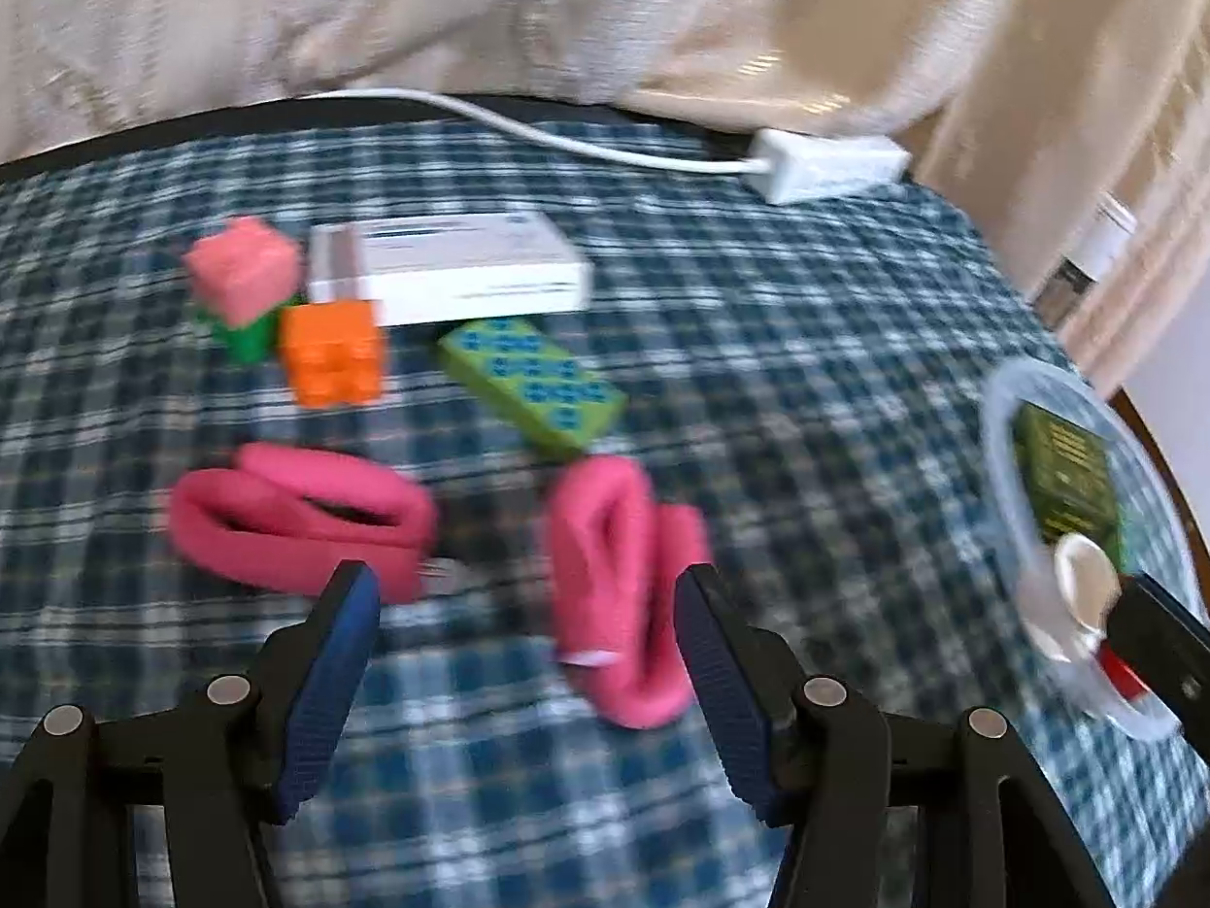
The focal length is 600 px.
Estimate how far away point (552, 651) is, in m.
0.160
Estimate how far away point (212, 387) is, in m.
0.197
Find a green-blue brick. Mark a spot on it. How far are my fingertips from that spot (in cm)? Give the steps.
Where the fingertips would meet: at (522, 572), depth ≈ 13.1 cm
Green-blue brick: at (531, 389), depth ≈ 20.0 cm
Ahead = object depth - fingertip depth = 20.0 - 13.1 = 6.9 cm
Right of the fingertips ≈ 0.3 cm
Down from the fingertips ≈ -4.4 cm
Straight-line distance = sqrt(ahead^2 + right^2 + down^2) = sqrt(6.9^2 + 0.3^2 + (-4.4)^2) = 8.2 cm
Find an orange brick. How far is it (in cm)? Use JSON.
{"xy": [332, 351], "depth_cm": 18.1}
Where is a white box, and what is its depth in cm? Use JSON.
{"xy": [453, 263], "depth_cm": 20.6}
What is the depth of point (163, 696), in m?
0.129
